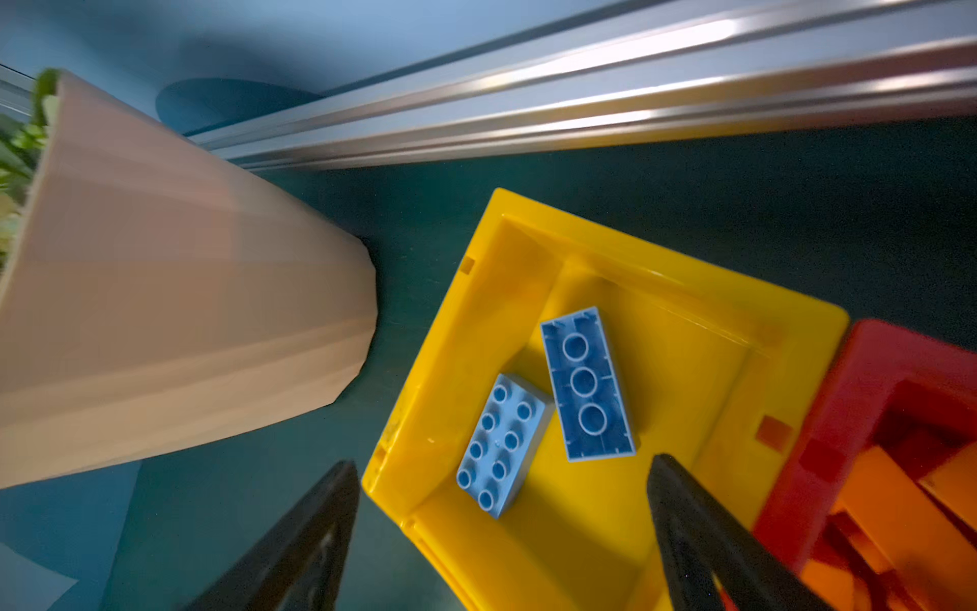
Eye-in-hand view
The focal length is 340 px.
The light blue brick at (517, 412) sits 0.080 m from the gripper's fingertips.
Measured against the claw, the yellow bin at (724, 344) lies right.
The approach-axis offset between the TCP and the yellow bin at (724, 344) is 0.062 m.
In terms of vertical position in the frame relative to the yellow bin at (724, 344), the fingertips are further down.
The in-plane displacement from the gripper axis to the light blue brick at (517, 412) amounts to 0.016 m to the right and 0.044 m down.
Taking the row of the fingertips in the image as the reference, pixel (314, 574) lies below it.
